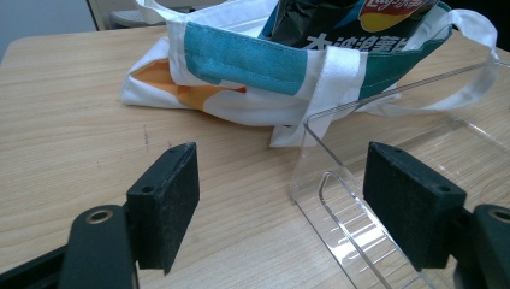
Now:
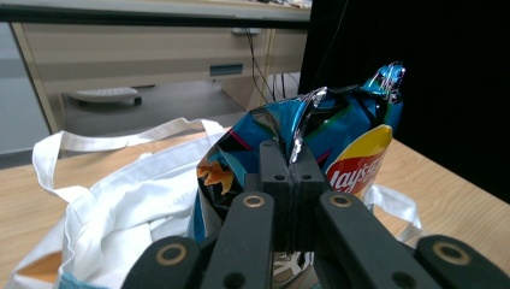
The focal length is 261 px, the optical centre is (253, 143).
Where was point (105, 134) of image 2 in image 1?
hidden
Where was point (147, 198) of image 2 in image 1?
hidden
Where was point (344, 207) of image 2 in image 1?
on the gripper
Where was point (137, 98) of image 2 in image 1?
hidden
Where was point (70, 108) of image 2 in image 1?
hidden
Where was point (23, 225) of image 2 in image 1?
[120, 64]
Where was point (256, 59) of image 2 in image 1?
out of view
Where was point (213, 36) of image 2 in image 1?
out of view
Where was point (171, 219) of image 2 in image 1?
hidden
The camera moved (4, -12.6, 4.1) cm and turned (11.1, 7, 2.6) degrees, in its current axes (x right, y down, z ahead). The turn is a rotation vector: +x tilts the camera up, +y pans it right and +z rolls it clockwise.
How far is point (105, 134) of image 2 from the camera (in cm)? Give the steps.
Match in image 1: hidden, so can't triangulate
Depth ≈ 146.9 cm
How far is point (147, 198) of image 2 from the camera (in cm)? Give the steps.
Match in image 1: hidden, so can't triangulate
Depth ≈ 30.8 cm
